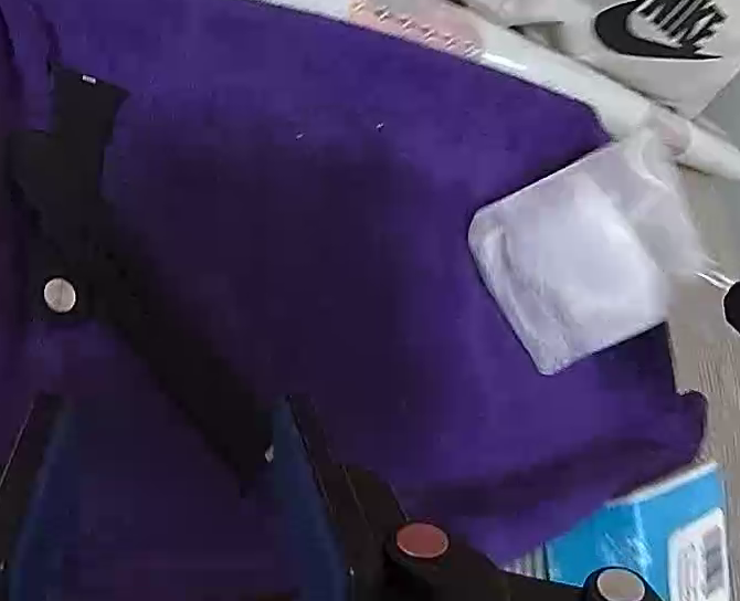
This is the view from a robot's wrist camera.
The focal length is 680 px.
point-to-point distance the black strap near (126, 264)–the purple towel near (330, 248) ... 8 centimetres.
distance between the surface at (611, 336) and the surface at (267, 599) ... 22 centimetres.
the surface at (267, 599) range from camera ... 15 centimetres.
